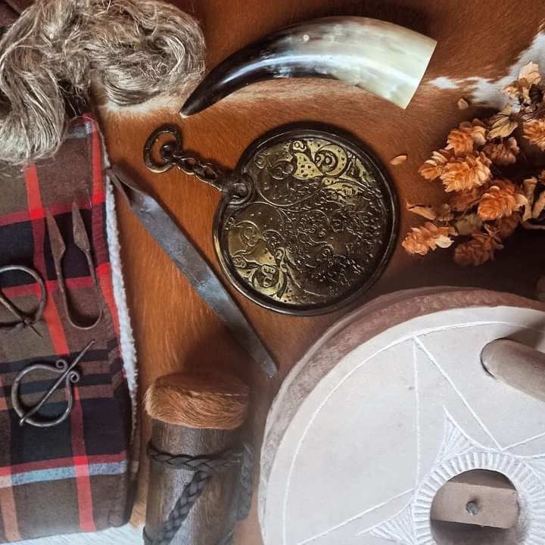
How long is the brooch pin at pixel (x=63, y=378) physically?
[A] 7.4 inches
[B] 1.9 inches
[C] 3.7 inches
[C] 3.7 inches
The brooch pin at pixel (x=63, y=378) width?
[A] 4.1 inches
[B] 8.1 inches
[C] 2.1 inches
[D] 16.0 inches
[C] 2.1 inches
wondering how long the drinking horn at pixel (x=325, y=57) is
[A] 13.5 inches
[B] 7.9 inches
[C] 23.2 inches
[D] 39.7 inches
[B] 7.9 inches
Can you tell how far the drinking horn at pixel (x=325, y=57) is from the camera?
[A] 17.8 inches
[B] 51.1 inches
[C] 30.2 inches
[C] 30.2 inches
